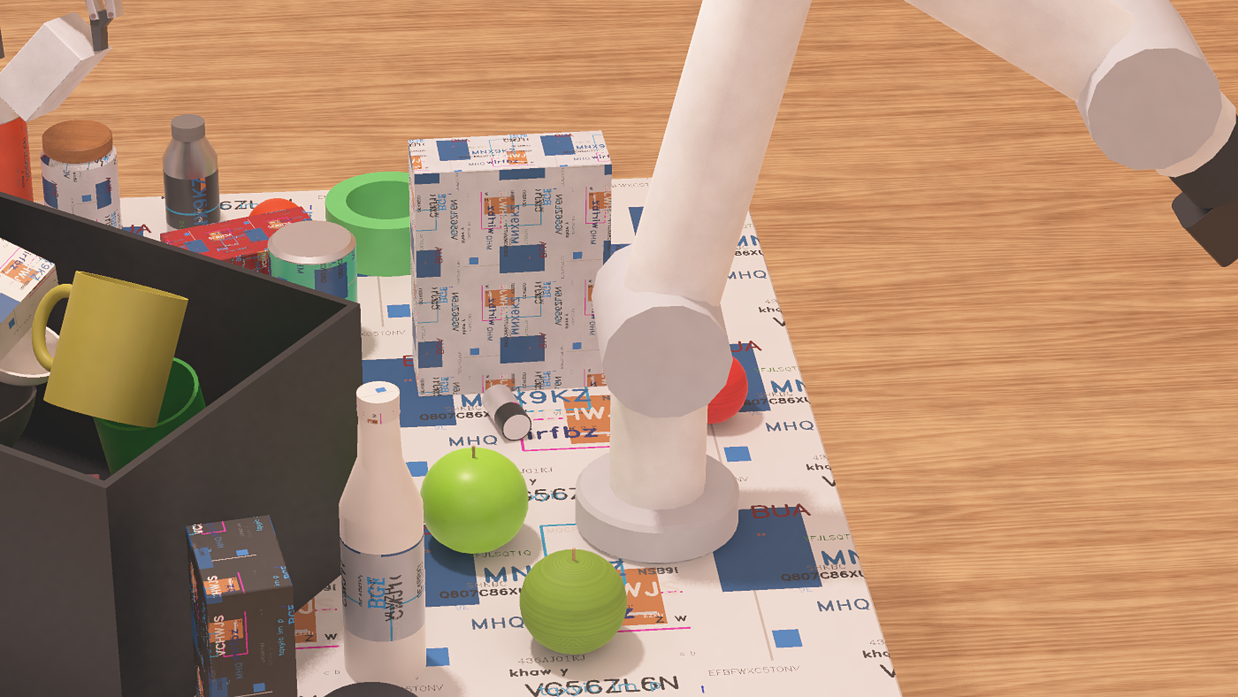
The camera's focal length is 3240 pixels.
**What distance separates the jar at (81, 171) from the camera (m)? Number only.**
2.89

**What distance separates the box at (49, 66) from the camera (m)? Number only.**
2.65

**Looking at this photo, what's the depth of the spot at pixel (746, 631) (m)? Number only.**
2.42

